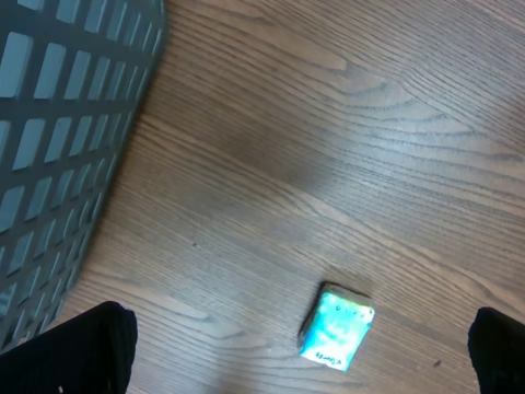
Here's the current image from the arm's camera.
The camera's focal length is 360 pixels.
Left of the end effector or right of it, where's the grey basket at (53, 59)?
left
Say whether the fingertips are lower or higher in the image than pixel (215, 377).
higher
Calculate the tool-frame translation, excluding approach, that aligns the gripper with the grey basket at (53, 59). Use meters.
0.111 meters left, 0.058 meters up
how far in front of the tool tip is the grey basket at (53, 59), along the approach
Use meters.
roughly 0.099 meters
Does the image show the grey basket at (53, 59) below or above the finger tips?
above
